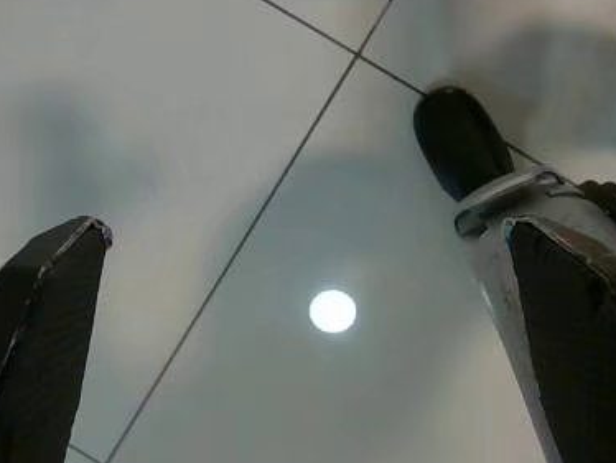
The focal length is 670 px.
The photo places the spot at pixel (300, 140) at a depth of 65 centimetres.
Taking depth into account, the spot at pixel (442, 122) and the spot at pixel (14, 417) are 57 centimetres apart.
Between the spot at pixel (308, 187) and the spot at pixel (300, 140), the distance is 5 centimetres.
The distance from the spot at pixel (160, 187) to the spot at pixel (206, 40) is 16 centimetres.
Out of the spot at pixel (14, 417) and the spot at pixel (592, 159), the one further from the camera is the spot at pixel (592, 159).
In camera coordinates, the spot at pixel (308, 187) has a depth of 66 centimetres.
